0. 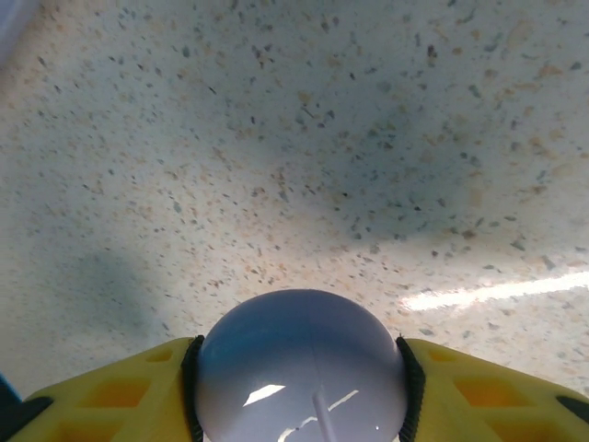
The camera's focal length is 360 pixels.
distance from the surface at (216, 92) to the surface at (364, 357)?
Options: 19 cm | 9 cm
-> 9 cm
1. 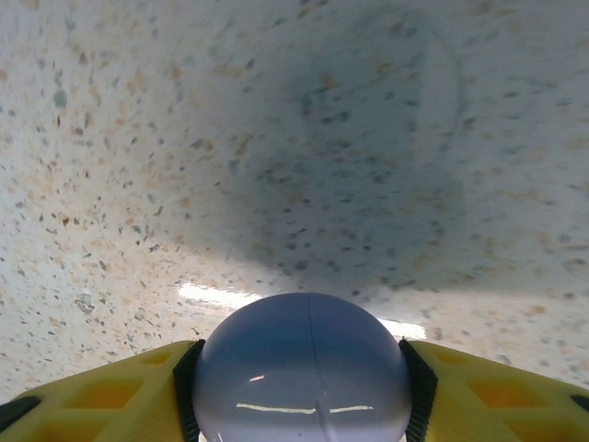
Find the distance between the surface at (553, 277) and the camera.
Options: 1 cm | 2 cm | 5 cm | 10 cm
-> 10 cm
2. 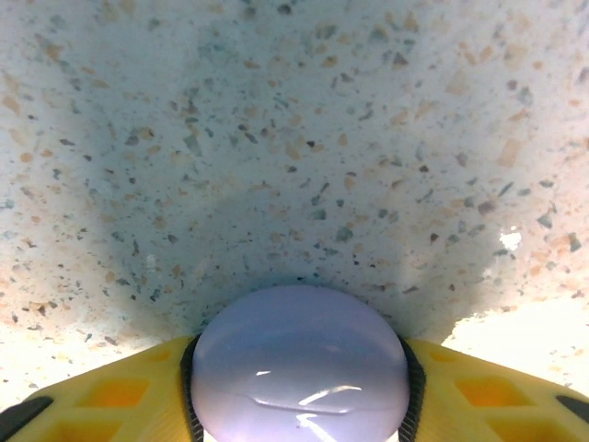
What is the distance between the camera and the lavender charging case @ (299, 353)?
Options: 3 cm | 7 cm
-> 7 cm
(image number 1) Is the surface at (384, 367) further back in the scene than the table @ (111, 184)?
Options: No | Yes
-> No
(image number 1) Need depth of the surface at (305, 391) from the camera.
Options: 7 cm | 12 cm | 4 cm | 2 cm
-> 7 cm
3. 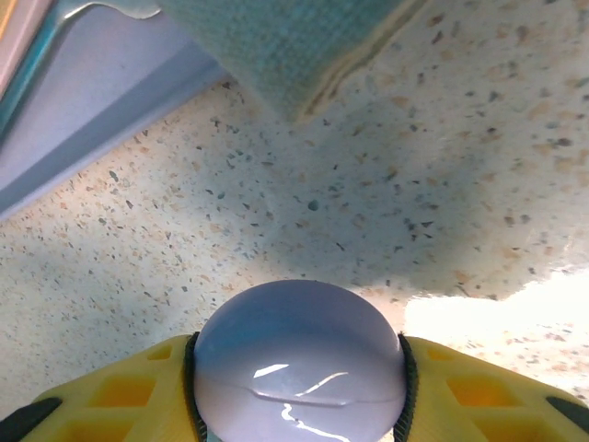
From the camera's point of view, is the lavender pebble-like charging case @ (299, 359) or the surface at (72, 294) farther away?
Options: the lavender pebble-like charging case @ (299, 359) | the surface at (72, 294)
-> the surface at (72, 294)
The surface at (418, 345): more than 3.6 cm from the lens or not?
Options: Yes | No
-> Yes
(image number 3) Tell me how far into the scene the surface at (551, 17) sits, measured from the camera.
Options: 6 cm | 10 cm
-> 6 cm
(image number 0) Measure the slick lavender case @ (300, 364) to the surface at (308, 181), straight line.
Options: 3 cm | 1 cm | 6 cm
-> 6 cm
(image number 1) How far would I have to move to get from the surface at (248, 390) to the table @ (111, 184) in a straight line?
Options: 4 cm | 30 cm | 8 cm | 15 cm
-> 8 cm
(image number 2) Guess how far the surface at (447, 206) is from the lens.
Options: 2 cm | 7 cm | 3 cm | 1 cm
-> 7 cm
